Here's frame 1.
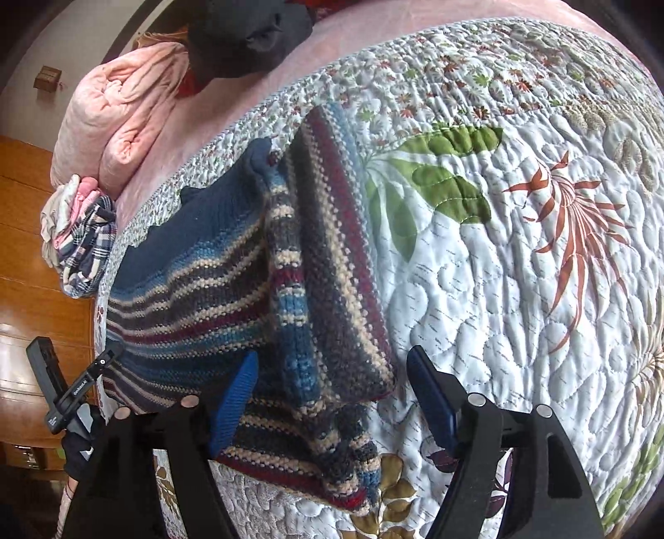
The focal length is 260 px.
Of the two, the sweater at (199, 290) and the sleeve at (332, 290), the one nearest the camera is the sleeve.
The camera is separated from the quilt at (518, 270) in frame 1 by 11 centimetres.
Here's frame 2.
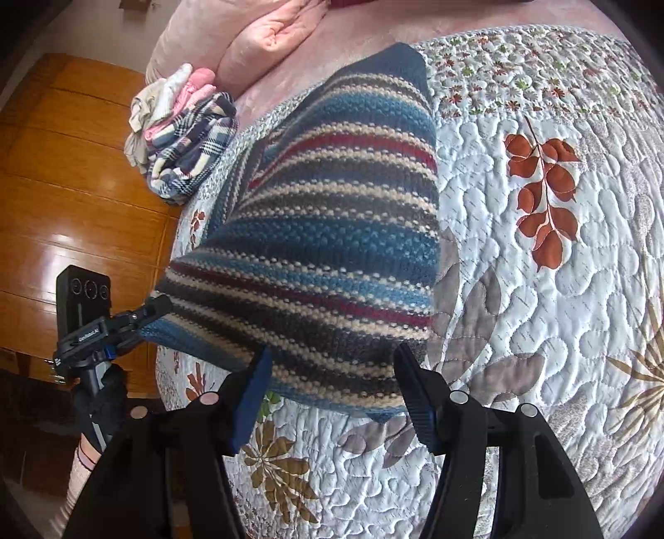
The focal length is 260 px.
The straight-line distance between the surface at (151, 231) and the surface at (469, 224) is 209 centimetres.
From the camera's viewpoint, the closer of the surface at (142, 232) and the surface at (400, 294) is the surface at (400, 294).
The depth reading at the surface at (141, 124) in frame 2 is 44 centimetres.
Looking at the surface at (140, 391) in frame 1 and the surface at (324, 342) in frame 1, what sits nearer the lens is the surface at (324, 342) in frame 1.
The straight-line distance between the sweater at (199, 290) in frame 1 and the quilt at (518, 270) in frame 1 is 21 centimetres.
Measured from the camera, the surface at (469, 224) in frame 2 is 15 centimetres away.
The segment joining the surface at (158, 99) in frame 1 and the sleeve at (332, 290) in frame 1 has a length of 91 centimetres.
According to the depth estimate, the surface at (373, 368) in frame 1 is 11 centimetres from the camera.
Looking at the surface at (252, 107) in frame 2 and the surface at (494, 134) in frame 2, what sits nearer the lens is the surface at (494, 134) in frame 2.
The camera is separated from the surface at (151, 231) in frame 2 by 158 centimetres.
